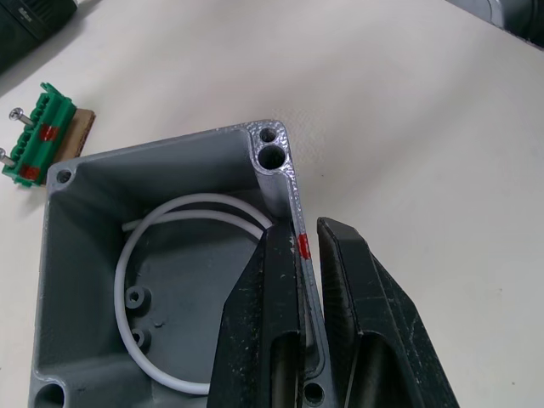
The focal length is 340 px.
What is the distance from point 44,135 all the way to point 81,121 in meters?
0.019

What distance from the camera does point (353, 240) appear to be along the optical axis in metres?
0.080

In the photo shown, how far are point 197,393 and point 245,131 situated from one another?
0.082 meters

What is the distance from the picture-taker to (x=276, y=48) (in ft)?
0.579

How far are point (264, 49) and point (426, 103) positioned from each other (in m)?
0.087

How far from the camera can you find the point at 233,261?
0.397 feet

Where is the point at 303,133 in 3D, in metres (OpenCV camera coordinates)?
(0.014, -0.032, 0.154)

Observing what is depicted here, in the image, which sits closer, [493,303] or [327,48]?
[493,303]

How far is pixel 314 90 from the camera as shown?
0.162 meters

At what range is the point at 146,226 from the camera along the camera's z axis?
0.125m

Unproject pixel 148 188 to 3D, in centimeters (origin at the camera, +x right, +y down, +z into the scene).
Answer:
(-4.4, -0.5, 11.8)

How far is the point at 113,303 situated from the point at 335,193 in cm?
9.3

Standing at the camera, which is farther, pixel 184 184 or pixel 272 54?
pixel 272 54

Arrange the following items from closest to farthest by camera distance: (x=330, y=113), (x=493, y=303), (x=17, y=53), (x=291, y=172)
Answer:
(x=291, y=172)
(x=493, y=303)
(x=330, y=113)
(x=17, y=53)

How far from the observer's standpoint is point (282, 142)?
0.301 feet

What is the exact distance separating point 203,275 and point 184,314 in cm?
1.5

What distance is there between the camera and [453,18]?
16.4 centimetres

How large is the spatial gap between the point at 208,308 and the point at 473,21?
180mm

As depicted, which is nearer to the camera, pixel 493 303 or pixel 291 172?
pixel 291 172

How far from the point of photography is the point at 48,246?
0.313ft

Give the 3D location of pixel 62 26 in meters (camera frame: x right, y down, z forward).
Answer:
(-0.143, -0.120, 0.223)

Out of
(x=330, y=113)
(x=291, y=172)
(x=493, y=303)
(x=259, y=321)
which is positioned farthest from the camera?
(x=330, y=113)

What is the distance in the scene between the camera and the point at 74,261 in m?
0.103
